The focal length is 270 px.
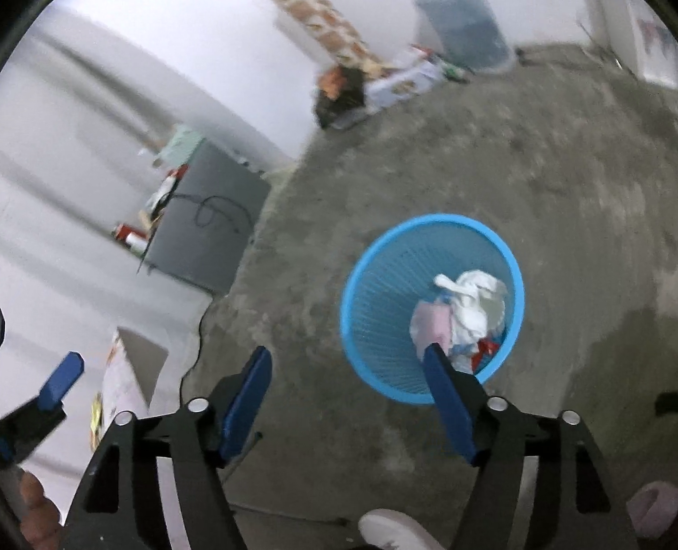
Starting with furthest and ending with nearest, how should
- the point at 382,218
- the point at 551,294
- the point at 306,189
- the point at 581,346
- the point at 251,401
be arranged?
the point at 306,189 → the point at 382,218 → the point at 551,294 → the point at 581,346 → the point at 251,401

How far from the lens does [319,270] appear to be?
0.80 metres

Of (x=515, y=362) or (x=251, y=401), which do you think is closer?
(x=251, y=401)

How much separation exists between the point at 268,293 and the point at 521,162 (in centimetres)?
86.4

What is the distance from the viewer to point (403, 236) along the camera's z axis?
41.4 centimetres

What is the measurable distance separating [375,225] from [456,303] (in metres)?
0.43

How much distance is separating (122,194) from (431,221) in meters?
1.29

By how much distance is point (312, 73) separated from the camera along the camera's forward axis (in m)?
1.15

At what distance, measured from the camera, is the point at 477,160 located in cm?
60.0

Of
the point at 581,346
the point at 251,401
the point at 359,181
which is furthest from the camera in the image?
the point at 359,181

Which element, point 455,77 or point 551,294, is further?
point 455,77

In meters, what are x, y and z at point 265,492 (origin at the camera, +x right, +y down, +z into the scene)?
(-0.224, 0.636, 0.595)

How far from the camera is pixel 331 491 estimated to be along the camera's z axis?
49.4 centimetres

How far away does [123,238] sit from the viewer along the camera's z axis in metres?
0.90

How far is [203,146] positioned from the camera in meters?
0.96

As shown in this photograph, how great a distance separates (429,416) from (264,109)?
1.26 m

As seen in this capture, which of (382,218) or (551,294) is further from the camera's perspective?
(382,218)

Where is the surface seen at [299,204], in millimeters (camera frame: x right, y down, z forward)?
(-151, -268, 1017)

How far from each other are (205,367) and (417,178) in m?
1.08

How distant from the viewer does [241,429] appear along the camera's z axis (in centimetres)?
7.1

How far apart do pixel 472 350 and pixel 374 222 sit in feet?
1.50

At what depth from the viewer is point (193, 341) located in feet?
3.70

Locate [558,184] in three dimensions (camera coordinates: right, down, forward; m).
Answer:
(0.487, -0.209, 0.440)
